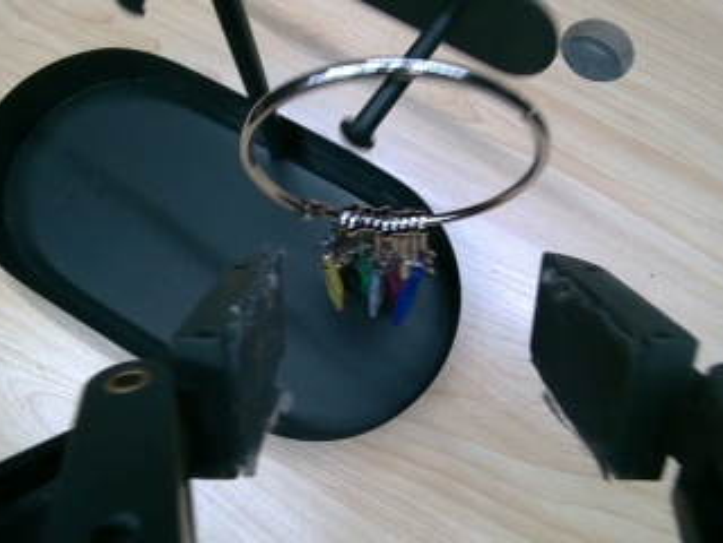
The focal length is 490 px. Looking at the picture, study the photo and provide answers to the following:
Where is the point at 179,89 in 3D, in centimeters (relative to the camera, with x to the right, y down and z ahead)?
(-11.7, -11.7, 31.7)

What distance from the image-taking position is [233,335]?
0.07 metres

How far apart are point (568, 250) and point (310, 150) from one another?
0.17 m

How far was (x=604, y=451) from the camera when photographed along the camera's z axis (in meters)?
0.07

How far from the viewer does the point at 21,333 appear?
291 millimetres

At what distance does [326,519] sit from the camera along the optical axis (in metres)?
0.27

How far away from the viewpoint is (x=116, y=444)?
57mm

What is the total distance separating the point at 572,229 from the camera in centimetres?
30.2

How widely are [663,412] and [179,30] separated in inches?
14.50

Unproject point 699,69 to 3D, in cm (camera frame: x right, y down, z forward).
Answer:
(23.1, -13.8, 32.9)

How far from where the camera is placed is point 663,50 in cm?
33.2

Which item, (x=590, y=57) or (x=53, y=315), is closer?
(x=53, y=315)

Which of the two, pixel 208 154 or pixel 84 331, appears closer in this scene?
pixel 84 331

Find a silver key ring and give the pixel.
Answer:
(389,66)

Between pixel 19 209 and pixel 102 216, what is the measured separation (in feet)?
0.17

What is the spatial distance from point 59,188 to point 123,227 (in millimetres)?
50

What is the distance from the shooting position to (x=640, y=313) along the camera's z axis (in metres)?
0.07

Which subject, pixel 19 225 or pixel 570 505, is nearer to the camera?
pixel 570 505
